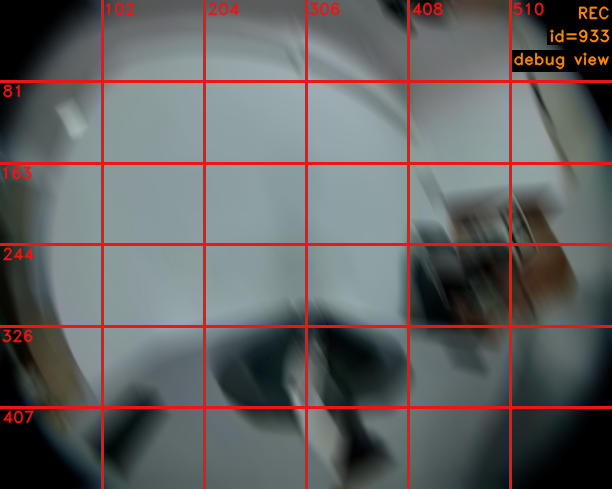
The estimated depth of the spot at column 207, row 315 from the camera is 344 millimeters.
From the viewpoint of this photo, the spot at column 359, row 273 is 616 millimeters away.
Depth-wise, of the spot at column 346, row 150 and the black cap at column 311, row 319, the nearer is the black cap at column 311, row 319.
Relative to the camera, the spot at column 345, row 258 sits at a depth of 578 millimeters.
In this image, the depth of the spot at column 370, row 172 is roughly 665 millimeters.
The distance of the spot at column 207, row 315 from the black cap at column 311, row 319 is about 405 millimeters.
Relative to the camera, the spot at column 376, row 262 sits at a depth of 674 millimeters.
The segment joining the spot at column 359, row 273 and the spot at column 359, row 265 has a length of 35 millimeters.
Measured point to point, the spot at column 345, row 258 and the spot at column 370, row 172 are 471 millimeters apart.
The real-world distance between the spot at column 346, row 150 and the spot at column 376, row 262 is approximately 558 millimeters.
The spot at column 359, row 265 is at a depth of 616 millimeters.
